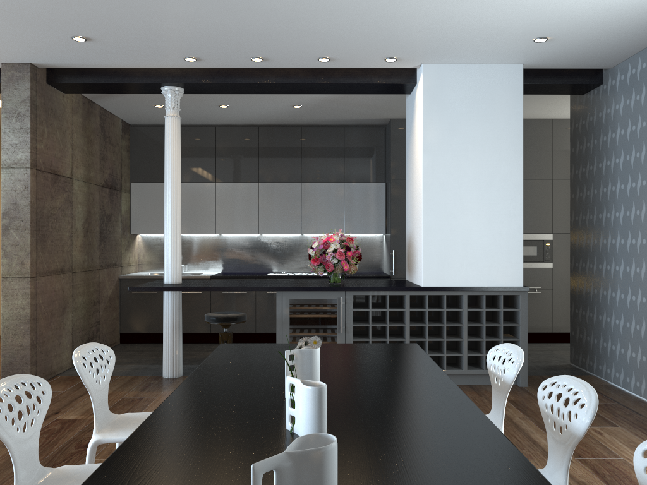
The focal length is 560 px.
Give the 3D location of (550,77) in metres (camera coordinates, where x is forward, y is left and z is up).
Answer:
(5.46, -2.21, 1.60)

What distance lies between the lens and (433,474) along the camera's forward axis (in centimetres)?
148

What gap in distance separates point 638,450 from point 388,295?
366cm

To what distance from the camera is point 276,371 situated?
8.75 ft

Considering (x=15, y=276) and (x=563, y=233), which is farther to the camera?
(x=563, y=233)

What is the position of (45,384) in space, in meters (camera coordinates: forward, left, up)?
(2.28, 1.13, -0.58)

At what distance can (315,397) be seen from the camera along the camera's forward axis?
5.58 feet

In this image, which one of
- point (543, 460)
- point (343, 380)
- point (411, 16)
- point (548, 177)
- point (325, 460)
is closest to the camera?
point (325, 460)

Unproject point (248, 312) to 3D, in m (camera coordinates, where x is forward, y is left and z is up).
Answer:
(7.42, 0.99, -0.93)

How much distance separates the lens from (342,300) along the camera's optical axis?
5215 mm

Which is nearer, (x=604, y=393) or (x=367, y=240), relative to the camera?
(x=604, y=393)

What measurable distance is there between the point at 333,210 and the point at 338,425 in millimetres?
6057

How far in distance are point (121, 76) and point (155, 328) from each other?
11.1 feet

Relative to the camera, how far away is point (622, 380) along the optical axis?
5.13 meters

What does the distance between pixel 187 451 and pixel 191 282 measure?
13.8 ft

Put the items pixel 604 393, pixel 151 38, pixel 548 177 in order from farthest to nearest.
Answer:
pixel 548 177, pixel 604 393, pixel 151 38

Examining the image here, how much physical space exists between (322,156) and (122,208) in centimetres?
281

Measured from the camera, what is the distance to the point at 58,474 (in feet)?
7.22

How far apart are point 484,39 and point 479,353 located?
110 inches

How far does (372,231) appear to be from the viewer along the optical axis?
785 centimetres

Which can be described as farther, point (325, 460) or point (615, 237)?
point (615, 237)

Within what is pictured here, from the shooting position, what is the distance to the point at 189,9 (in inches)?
156

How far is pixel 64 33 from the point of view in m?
4.43
